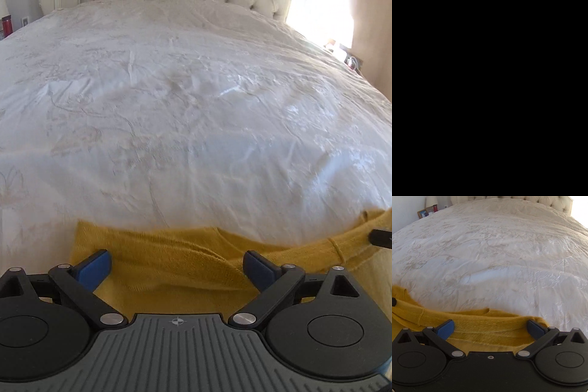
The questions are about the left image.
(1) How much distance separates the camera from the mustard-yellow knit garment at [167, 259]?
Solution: 13.0 cm
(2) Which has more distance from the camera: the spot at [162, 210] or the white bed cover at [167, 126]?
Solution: the white bed cover at [167, 126]
